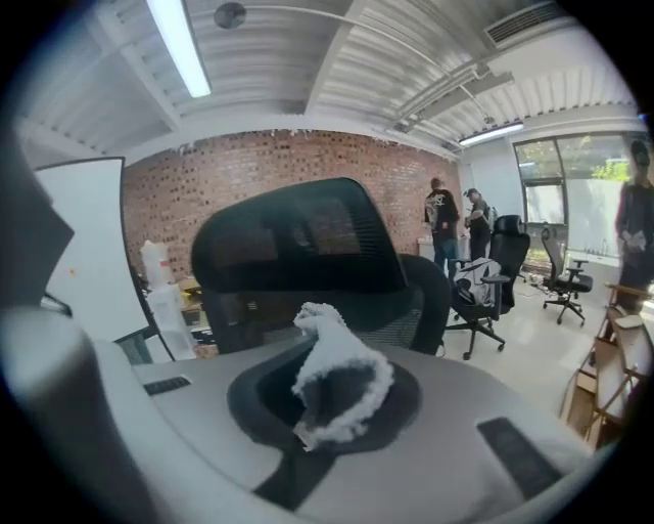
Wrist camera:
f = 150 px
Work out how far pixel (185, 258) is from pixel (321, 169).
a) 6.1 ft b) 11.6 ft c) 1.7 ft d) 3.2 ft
a)
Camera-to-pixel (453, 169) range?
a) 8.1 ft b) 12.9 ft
a)
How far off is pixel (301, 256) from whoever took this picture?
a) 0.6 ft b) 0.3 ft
a)
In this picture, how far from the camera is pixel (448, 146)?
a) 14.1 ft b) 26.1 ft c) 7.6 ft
c)
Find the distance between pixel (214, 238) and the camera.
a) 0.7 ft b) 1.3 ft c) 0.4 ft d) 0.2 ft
a)
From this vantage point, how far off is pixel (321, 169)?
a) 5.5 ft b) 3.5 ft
a)
